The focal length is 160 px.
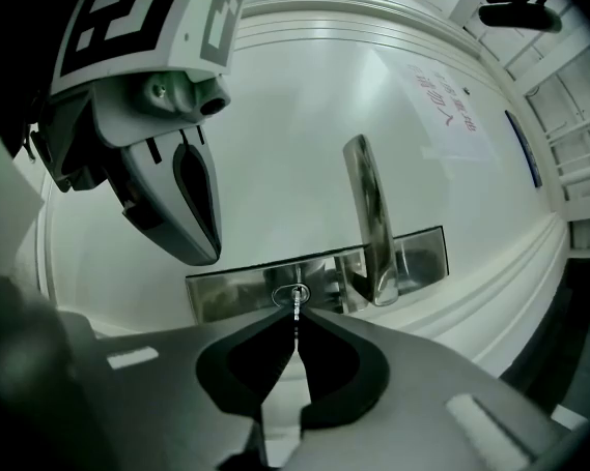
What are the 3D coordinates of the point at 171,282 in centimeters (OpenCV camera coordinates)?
(-15.8, 6.0, 16.9)

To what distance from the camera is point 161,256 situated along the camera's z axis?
172mm

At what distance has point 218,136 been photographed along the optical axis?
182mm

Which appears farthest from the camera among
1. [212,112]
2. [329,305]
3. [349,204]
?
[349,204]

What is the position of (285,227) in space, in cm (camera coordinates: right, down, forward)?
(-1.0, -0.9, 17.1)

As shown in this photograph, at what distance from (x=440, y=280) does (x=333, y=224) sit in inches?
6.32

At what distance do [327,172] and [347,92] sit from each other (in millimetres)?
149

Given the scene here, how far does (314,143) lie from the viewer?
0.576 feet

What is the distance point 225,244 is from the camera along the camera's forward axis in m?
0.172

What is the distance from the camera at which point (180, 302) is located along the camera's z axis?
0.547 ft

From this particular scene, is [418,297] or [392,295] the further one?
[418,297]

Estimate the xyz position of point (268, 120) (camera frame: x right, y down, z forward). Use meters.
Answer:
(-0.038, -0.154, 0.181)

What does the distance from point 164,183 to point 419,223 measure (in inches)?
9.67

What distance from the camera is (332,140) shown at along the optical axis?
17.5 centimetres

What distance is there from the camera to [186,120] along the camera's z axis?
8.1 cm

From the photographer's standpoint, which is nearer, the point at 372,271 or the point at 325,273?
the point at 372,271

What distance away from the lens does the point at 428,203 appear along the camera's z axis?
16.3cm

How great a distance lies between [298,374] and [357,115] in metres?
0.321

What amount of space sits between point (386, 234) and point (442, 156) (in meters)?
0.212

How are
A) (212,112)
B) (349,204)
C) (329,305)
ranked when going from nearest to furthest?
1. (212,112)
2. (329,305)
3. (349,204)

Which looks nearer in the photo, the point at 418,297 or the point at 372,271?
the point at 372,271

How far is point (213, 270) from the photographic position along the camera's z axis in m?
0.170

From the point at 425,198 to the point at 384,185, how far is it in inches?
2.52
